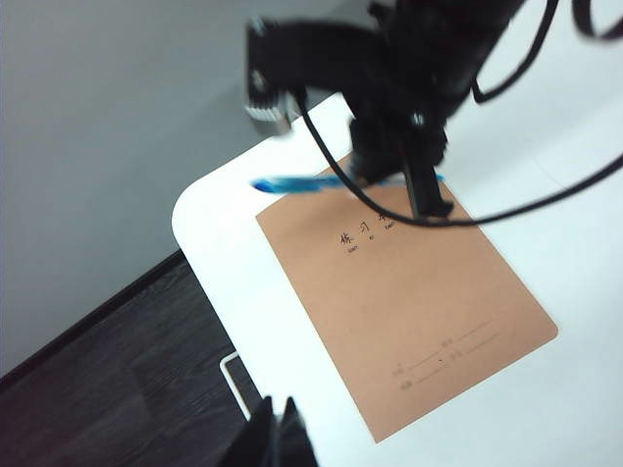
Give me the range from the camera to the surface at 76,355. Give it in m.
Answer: The depth is 1.281 metres.
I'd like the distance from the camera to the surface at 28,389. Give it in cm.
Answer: I'd say 129.8 centimetres.
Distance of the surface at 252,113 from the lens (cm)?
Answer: Looks like 27.1 centimetres.
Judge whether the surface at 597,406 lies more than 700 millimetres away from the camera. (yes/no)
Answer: No
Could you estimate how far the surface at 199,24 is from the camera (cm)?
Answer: 72.8 centimetres or so.
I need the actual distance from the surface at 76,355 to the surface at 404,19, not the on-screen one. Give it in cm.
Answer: My estimate is 135.2 centimetres.
